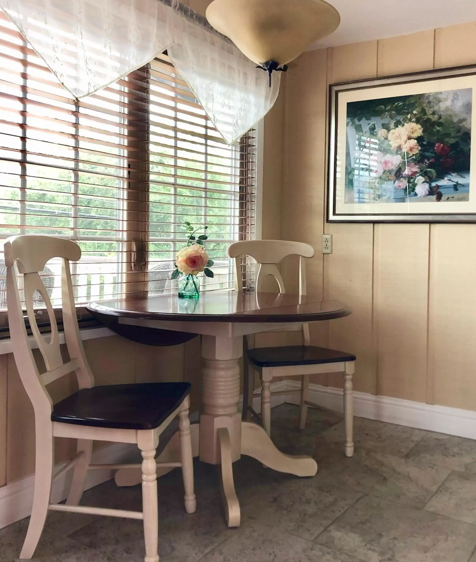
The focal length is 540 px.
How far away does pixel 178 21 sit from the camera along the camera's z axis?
7.99 ft

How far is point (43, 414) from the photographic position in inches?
65.2

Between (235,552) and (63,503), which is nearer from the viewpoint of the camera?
(235,552)

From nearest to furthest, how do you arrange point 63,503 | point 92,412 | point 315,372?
point 92,412
point 63,503
point 315,372

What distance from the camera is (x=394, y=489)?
222 centimetres

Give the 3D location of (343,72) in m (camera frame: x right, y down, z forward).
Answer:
(0.62, -1.22, 3.16)

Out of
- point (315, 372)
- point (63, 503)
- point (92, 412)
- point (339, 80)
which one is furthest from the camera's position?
point (339, 80)

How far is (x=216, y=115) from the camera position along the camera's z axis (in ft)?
8.80

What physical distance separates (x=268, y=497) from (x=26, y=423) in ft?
3.15

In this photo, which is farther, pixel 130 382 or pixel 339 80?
pixel 339 80

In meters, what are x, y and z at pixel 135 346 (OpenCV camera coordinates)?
(-0.45, 0.29, 2.39)

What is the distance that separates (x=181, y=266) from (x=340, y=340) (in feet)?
4.56

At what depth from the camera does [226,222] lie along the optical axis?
306 centimetres

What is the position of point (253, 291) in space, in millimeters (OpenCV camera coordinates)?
(95, 64, 3203)

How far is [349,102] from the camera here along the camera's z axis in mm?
3124

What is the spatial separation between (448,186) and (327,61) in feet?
3.50

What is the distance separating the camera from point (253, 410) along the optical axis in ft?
8.73

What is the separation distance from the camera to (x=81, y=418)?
1616 millimetres

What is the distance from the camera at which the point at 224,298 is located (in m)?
2.35

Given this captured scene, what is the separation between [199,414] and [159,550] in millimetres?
678

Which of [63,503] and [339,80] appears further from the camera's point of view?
[339,80]

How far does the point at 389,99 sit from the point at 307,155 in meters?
0.58

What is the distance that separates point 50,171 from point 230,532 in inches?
57.7
